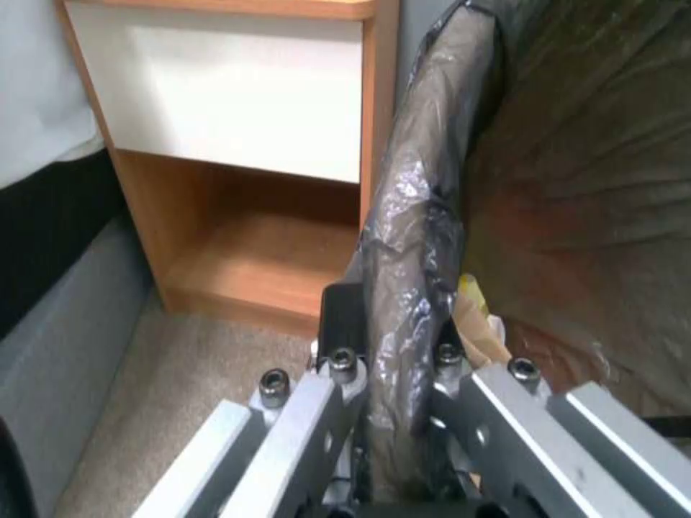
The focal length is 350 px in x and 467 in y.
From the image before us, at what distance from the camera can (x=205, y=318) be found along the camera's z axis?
0.67 m

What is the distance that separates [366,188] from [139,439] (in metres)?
0.45

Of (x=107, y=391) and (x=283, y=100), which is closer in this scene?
(x=283, y=100)

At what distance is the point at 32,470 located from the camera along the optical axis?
44.3 cm

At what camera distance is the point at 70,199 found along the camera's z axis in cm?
46.4

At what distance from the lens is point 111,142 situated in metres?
0.49

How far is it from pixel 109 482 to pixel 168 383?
0.13 metres

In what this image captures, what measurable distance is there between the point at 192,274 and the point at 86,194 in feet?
0.65

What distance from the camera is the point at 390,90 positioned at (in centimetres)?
55.9

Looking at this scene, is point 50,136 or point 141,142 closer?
point 50,136

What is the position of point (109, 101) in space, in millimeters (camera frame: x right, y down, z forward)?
(-305, -160, 457)

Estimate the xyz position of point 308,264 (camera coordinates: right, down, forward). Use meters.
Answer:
(-0.064, 0.002, 0.666)

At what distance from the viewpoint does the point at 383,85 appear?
0.45m

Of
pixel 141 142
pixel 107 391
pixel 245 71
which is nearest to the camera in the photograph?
pixel 245 71

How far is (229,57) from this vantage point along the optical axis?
0.39 metres

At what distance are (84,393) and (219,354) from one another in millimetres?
198

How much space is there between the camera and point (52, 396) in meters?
0.47

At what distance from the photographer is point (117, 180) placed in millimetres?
537

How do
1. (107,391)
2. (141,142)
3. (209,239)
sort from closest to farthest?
(141,142)
(107,391)
(209,239)

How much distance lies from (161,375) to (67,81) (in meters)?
0.36

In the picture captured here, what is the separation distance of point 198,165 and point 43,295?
1.012 ft

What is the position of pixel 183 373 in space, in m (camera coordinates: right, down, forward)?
(-0.274, 0.143, 0.602)

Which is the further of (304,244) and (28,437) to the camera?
(304,244)
